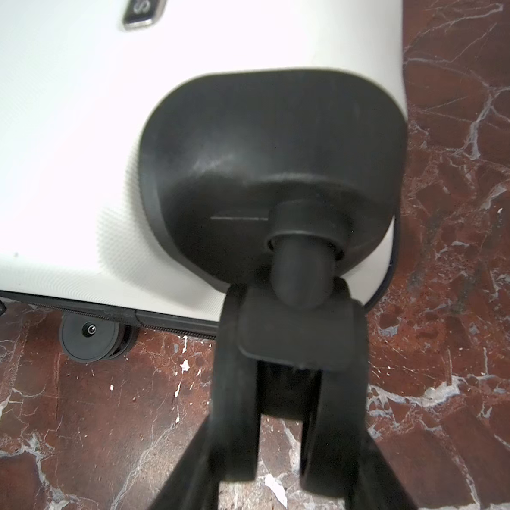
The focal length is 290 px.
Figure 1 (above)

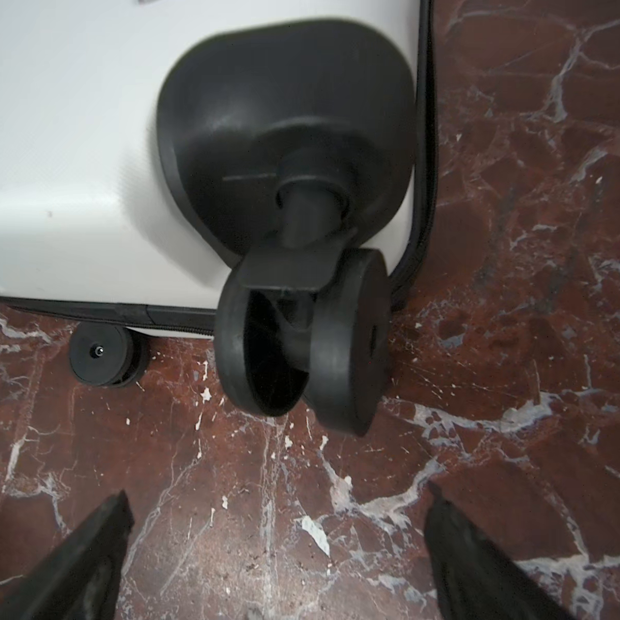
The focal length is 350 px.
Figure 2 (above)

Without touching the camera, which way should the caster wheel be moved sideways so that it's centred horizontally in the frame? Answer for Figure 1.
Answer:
right
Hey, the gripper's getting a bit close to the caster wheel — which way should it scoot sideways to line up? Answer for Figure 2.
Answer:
left
